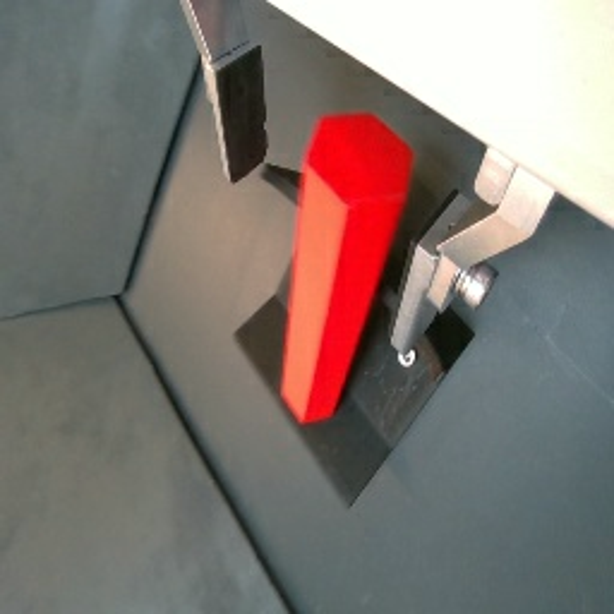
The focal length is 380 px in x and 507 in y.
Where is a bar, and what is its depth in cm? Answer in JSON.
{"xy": [339, 265], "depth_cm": 14.3}
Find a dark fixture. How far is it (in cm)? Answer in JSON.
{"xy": [360, 413], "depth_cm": 25.4}
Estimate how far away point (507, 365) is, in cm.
21.0
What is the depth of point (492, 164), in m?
0.10
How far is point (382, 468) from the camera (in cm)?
25.7
